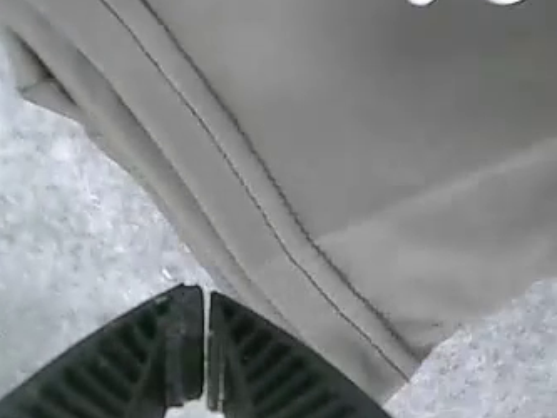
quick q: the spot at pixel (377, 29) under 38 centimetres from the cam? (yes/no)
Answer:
yes
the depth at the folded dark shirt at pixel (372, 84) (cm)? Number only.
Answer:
19.3
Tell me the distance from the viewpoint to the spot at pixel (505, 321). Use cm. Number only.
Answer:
23.0
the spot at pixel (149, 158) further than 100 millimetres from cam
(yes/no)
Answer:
yes
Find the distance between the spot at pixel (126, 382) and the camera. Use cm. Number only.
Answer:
10.6
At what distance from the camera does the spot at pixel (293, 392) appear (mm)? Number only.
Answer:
106
